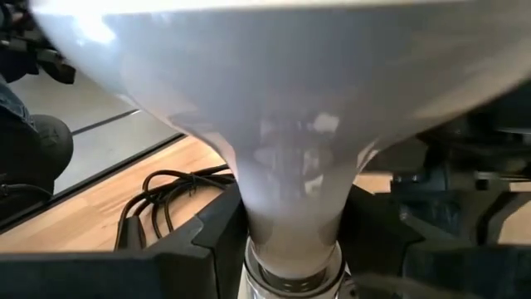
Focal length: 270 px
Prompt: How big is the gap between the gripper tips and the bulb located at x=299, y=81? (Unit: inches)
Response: Around 2.8 inches, I'd say.

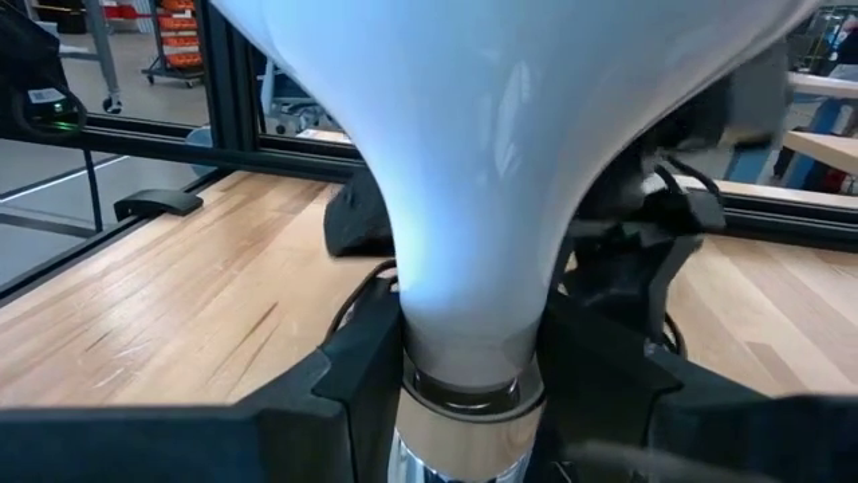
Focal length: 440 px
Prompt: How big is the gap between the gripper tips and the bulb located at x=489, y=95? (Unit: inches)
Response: Around 2.5 inches, I'd say.

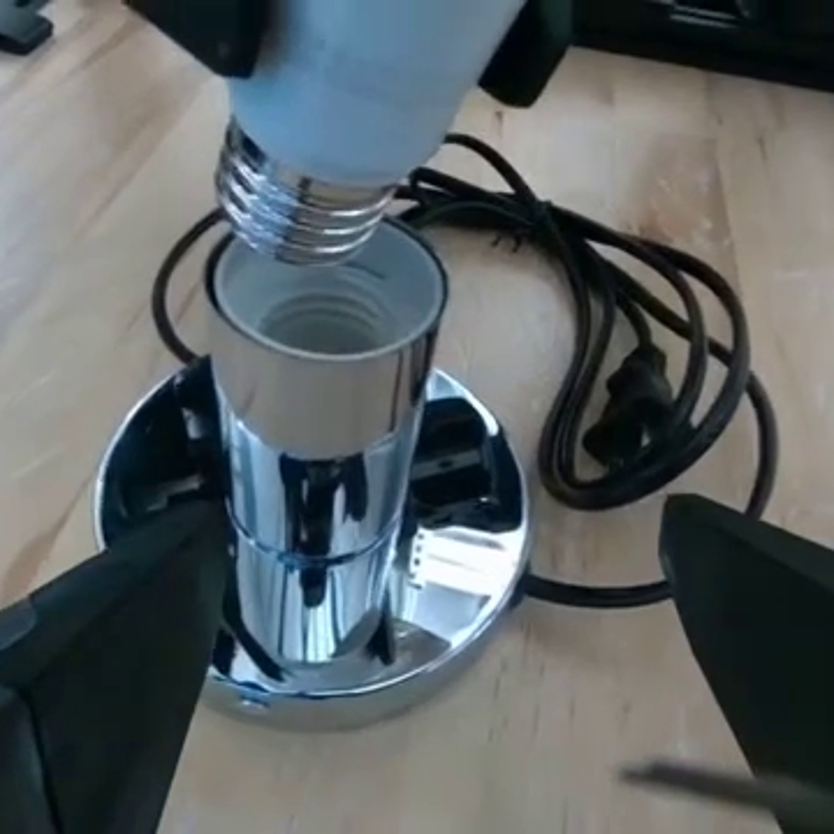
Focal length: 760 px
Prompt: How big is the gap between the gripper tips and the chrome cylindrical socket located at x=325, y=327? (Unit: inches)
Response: Around 1.5 inches, I'd say.

